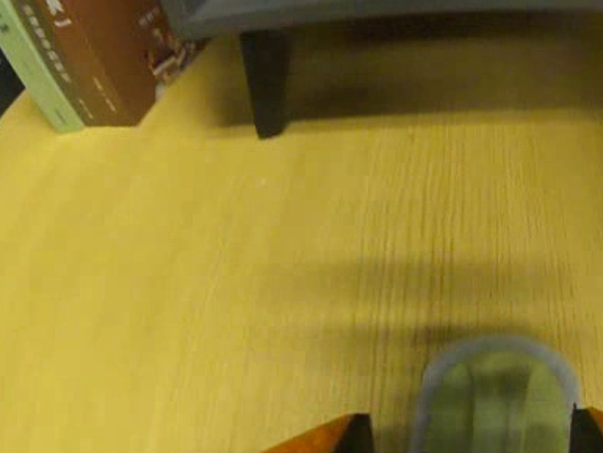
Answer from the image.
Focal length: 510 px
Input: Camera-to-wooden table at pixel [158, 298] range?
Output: 33.6 cm
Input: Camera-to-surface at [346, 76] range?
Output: 42.8 cm
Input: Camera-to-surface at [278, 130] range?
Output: 40.0 cm
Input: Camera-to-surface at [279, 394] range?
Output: 26.7 cm
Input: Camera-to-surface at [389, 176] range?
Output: 34.1 cm
